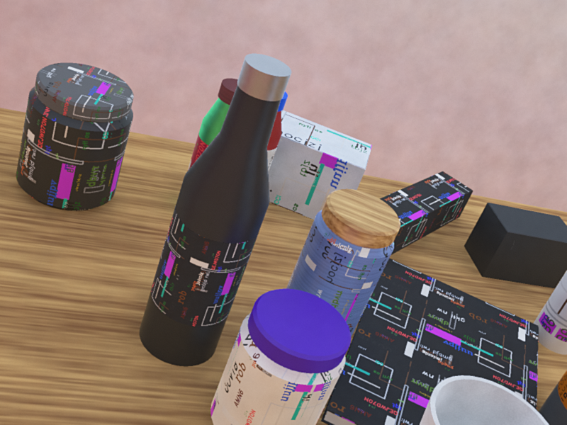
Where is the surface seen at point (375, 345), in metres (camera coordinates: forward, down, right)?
(0.644, 0.110, 0.076)

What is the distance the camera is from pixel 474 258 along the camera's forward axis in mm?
834

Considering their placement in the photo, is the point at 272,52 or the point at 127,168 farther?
the point at 272,52

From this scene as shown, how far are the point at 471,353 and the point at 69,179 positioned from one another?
0.38 m

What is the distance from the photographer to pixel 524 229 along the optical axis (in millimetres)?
802

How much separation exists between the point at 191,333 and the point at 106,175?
0.19 meters

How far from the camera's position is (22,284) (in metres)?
0.59

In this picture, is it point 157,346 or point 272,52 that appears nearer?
point 157,346

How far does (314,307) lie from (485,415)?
0.422 feet

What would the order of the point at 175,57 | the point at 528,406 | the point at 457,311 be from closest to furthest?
the point at 528,406, the point at 457,311, the point at 175,57

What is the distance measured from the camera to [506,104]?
126.2 cm

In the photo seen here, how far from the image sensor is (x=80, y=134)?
63.8cm

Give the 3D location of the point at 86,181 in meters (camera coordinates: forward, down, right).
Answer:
(0.667, -0.026, -0.169)

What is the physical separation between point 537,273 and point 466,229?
0.10 m

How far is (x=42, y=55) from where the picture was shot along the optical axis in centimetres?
106.8

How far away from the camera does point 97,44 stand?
1.07 metres

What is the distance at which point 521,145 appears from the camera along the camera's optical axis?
4.316 ft

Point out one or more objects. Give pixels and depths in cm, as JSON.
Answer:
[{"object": "box", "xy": [519, 246], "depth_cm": 80.0}]
